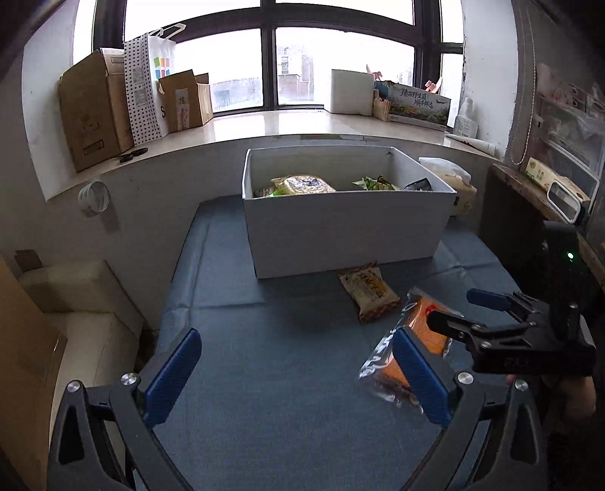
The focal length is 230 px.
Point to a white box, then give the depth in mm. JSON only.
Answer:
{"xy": [348, 230], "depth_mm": 277}

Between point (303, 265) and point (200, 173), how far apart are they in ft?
1.082

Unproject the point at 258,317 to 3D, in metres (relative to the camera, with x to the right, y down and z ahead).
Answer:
(-0.047, 0.066, 0.266)

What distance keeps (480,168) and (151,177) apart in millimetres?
901

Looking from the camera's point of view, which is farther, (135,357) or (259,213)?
(135,357)

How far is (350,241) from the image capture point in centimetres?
28.9

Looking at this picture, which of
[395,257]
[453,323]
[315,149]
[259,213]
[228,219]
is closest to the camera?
[453,323]

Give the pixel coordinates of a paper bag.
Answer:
[148,83]

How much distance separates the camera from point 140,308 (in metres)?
0.716

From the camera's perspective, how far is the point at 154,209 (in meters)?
0.481

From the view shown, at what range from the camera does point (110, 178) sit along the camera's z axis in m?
0.397

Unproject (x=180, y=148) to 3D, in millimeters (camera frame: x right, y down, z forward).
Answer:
(-253, -243, 409)

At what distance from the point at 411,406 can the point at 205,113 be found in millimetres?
941

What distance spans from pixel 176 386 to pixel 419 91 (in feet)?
3.231

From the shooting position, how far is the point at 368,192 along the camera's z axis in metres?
0.243

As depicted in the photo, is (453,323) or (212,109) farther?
(212,109)

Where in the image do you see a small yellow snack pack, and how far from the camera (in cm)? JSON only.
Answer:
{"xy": [369, 293], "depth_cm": 26.7}

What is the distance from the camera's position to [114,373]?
477 millimetres

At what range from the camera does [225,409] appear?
185 mm

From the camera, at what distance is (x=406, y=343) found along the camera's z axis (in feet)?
0.310
